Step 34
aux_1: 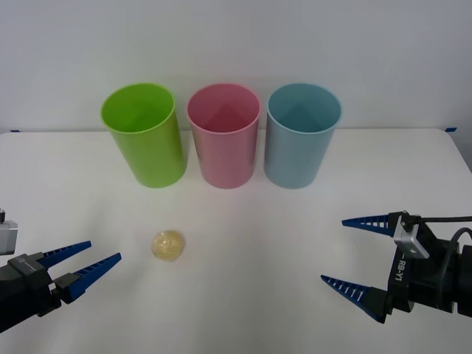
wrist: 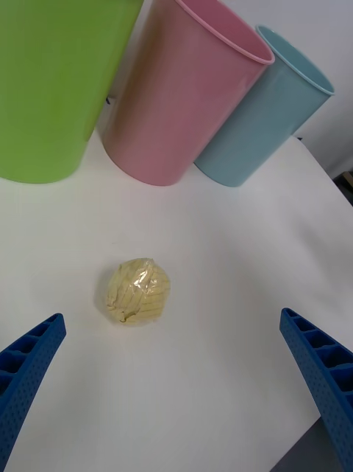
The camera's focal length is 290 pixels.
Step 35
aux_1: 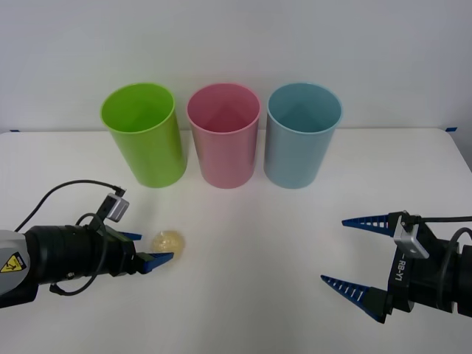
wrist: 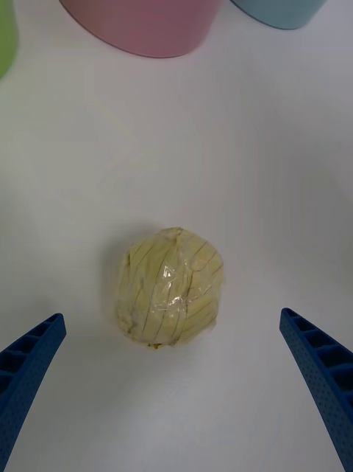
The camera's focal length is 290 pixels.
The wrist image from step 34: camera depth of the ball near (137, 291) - 275 mm
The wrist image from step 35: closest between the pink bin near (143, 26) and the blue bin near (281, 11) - The pink bin
